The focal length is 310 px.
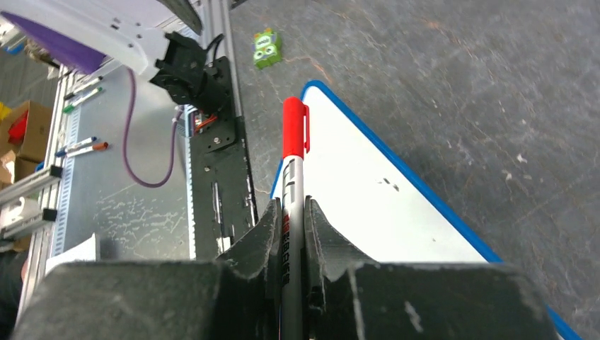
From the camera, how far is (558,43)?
369 millimetres

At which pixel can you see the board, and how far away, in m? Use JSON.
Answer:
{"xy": [368, 205], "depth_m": 0.277}

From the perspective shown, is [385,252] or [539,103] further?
[539,103]

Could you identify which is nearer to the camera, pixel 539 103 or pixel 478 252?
pixel 478 252

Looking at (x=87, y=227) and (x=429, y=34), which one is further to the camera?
(x=87, y=227)

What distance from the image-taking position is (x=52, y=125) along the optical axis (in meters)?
0.820

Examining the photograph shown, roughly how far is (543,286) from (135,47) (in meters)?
0.562

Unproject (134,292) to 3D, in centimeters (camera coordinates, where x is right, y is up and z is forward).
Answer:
(-1.7, -1.3, 3.2)

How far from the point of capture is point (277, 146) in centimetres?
49.6

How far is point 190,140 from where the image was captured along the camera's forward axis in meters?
0.577

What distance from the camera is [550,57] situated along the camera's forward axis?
1.209ft

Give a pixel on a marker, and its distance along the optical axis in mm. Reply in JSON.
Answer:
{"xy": [293, 142], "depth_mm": 154}

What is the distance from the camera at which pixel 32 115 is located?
91.37 inches

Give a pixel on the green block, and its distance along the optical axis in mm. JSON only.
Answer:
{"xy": [267, 48], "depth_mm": 549}

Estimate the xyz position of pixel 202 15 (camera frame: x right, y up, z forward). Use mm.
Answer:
(-216, 351, 686)

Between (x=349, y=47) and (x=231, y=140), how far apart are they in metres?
0.251

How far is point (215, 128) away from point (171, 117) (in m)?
0.134

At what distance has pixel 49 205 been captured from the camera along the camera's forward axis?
27.81 inches

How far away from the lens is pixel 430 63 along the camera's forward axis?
430mm

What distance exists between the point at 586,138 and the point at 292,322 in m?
0.400
